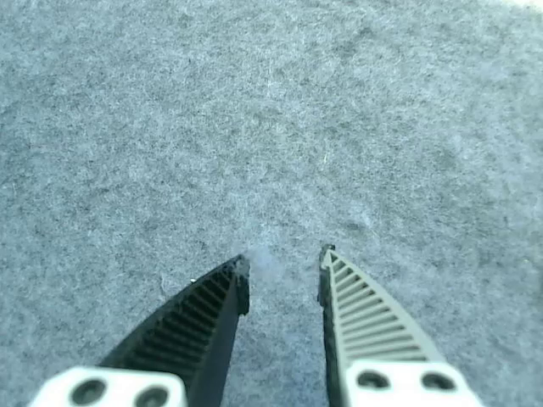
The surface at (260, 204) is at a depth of 16.5cm.
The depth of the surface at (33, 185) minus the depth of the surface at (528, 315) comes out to 3.9cm.
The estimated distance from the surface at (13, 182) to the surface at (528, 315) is 22.9cm.
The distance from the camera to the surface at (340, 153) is 16.5cm.
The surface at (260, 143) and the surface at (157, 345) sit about 10.4cm from each other.
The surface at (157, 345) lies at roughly 8.8cm from the camera.
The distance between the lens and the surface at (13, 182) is 18.4cm.
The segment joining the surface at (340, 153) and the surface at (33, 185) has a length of 14.4cm.
